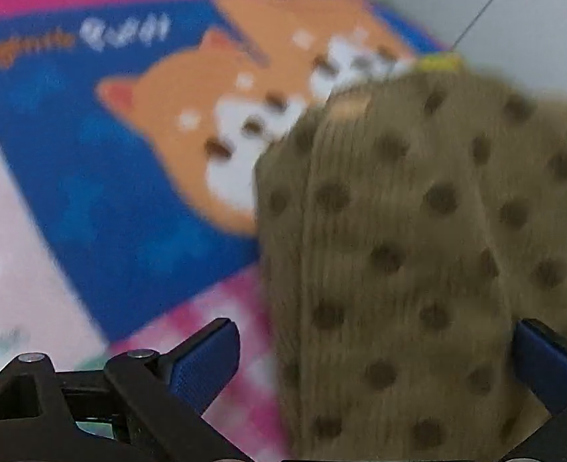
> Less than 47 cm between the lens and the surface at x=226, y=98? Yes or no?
Yes.
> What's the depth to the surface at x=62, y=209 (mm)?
196 mm.
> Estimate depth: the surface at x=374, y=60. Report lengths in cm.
40.1 cm.
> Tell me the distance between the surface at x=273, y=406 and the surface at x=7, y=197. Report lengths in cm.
13.6 cm.
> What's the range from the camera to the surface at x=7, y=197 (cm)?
18.7 cm.
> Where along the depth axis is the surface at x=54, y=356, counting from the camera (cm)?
15.9 cm.
